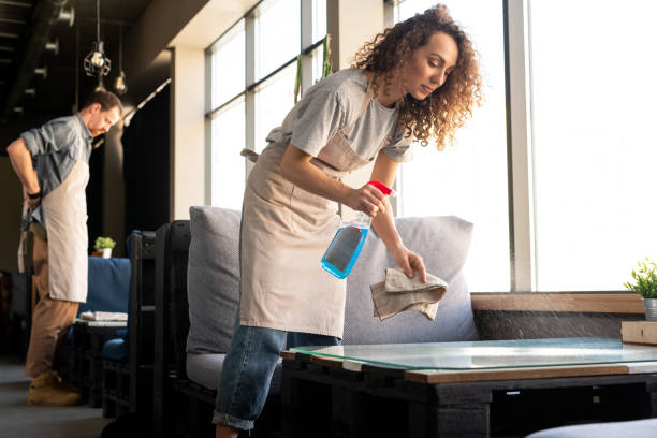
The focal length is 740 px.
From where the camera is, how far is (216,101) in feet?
22.0

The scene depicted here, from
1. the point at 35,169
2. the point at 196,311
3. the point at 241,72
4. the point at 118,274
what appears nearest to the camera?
the point at 196,311

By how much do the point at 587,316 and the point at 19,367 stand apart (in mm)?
4541

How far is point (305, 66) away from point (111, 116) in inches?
62.2

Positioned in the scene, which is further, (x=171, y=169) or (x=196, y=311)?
(x=171, y=169)

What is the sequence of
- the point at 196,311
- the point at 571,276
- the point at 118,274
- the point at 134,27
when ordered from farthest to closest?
the point at 134,27 > the point at 118,274 > the point at 571,276 > the point at 196,311

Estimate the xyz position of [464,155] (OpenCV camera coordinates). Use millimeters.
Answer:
(612, -288, 3346)

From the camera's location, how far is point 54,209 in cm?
362

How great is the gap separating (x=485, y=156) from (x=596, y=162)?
648 millimetres

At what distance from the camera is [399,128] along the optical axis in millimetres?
1832

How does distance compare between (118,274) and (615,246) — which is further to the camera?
(118,274)

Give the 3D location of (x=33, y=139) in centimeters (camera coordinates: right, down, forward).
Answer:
(-142, -38, 357)

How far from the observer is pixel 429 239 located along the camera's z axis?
2562 millimetres

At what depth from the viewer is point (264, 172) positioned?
1.76 meters

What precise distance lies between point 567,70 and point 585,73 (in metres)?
0.11

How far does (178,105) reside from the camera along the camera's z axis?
670cm

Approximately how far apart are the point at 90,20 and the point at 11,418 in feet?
17.9

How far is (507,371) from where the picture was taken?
106 centimetres

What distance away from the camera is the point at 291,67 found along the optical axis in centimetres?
516

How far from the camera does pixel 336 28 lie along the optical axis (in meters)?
3.84

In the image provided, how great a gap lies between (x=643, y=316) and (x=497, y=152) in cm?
125

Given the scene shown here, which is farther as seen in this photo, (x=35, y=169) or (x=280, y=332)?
(x=35, y=169)

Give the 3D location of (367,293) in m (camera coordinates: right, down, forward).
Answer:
(0.13, 0.24, 2.42)
